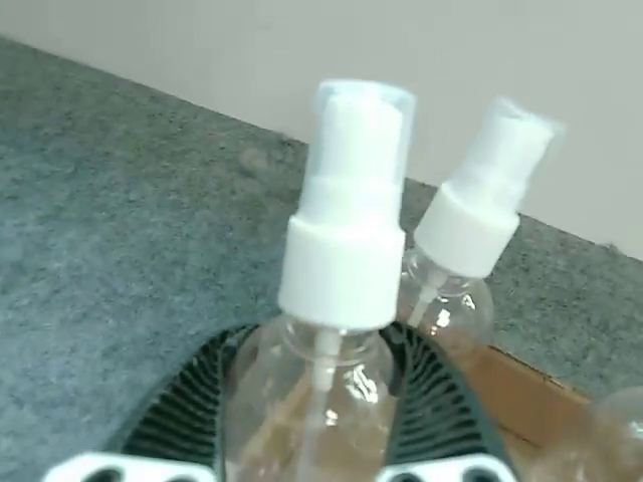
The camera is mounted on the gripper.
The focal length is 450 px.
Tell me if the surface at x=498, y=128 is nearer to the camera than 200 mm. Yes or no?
Yes.
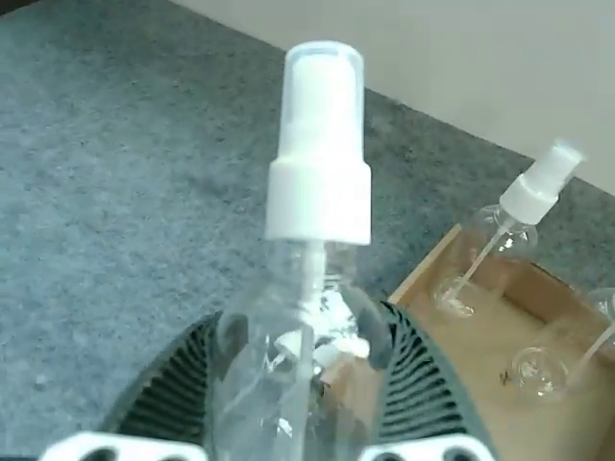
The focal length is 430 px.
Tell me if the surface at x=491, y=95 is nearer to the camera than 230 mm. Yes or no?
No.
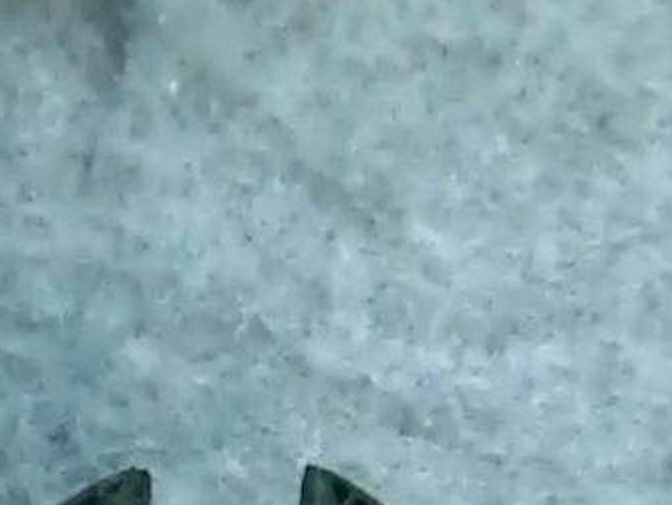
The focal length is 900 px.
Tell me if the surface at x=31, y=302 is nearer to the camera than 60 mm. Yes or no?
No.
